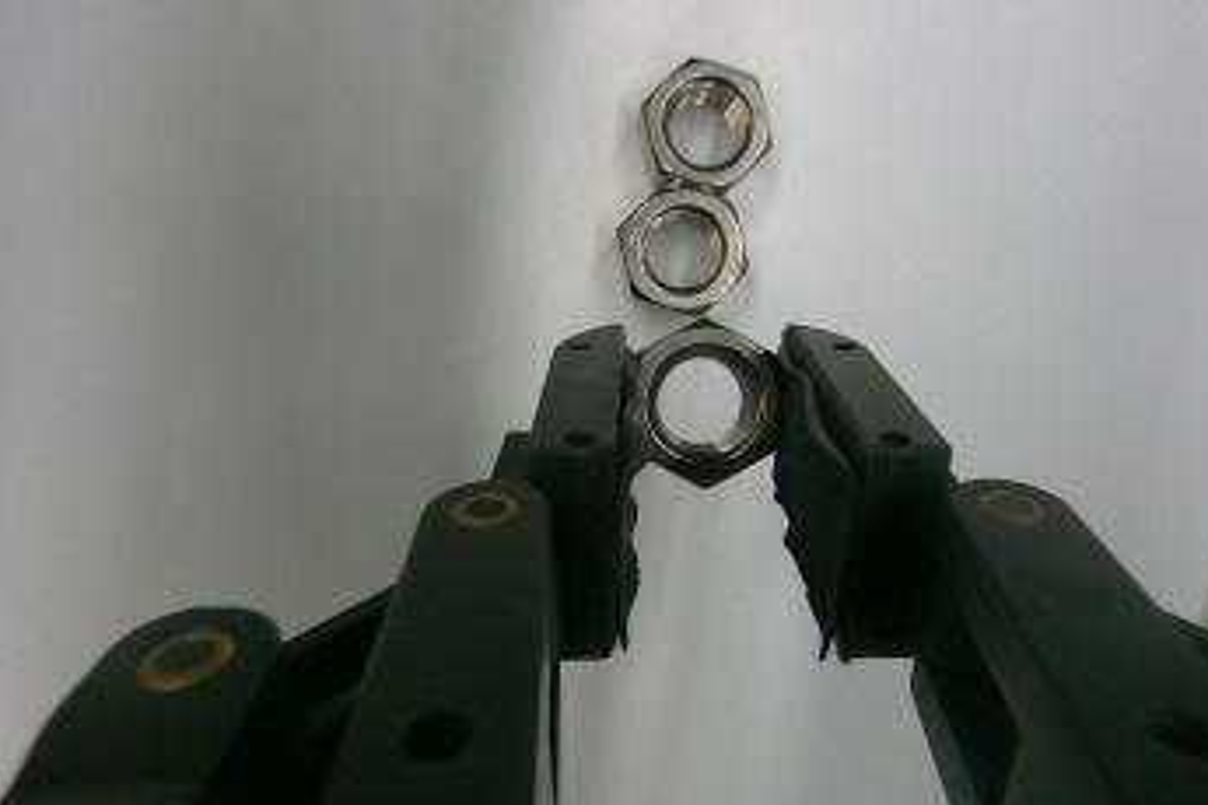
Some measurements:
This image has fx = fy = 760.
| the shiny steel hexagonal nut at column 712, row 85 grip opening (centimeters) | 2.2 |
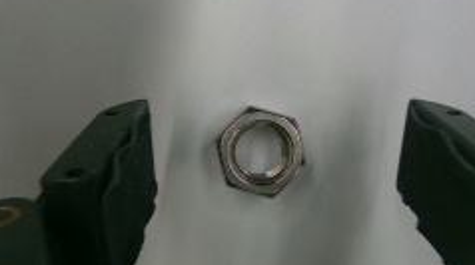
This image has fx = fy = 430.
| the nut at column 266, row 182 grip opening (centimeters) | 2.3 |
